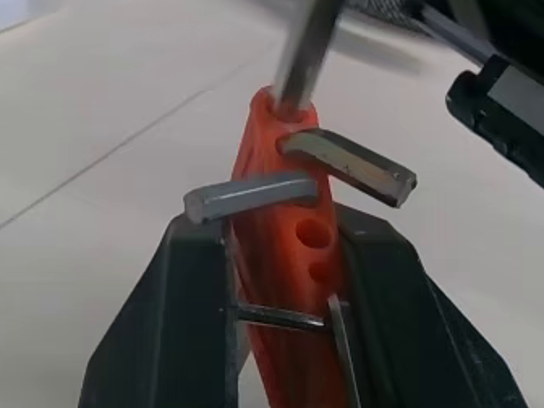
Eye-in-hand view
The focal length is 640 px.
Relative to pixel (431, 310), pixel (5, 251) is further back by 8.1 inches.
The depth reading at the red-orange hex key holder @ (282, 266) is 3.2 inches.
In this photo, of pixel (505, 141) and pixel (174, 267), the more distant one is pixel (505, 141).
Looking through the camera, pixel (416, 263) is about 3.1 inches away.
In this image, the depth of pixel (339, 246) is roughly 3.2 inches.
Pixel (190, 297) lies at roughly 2.7 inches from the camera.
